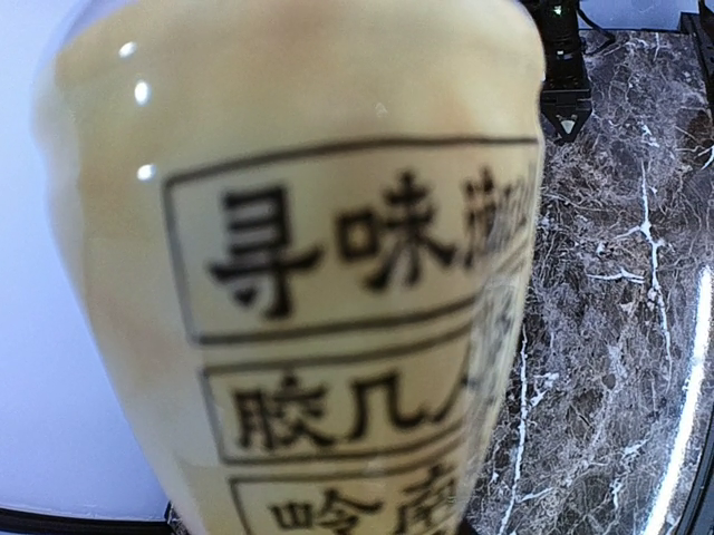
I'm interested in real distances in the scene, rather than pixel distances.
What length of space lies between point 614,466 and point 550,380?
0.121 metres

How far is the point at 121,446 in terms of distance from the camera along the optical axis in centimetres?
52.7

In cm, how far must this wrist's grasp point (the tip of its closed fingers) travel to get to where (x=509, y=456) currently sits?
34.4

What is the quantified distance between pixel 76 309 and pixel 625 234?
739mm

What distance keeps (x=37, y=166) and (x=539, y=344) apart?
67.3cm

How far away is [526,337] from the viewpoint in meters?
0.399

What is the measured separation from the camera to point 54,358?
436 mm

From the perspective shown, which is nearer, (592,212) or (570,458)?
(570,458)

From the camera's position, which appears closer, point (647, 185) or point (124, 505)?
point (647, 185)

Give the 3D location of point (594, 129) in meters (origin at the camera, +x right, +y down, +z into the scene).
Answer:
(0.351, -0.198, 0.443)

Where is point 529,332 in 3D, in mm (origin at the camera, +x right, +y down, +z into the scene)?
(207, 73, 399)

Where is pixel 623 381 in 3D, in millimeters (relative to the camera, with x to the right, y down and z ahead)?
(288, 118, 317)

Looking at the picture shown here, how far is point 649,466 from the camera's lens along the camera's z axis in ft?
0.865

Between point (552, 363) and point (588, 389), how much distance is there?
5.1cm

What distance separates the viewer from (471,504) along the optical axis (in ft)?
1.148

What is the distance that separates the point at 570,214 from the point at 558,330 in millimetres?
150

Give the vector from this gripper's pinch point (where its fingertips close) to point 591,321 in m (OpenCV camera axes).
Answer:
(0.267, 0.004, 0.269)

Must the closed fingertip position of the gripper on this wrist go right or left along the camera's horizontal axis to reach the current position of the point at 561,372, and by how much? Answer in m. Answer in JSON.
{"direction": "right", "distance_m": 0.229}

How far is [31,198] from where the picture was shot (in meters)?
0.388

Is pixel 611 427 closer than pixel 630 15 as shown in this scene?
Yes

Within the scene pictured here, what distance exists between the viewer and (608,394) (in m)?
0.321

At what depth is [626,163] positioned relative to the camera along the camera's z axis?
39.9 centimetres

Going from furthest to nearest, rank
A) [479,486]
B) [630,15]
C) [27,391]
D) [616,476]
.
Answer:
[630,15], [27,391], [479,486], [616,476]

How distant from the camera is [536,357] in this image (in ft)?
1.255

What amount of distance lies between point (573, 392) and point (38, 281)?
2.239 ft

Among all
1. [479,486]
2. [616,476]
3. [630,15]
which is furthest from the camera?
[630,15]

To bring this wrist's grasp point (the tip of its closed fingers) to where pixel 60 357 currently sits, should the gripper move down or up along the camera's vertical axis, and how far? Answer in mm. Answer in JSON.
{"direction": "down", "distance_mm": 76}
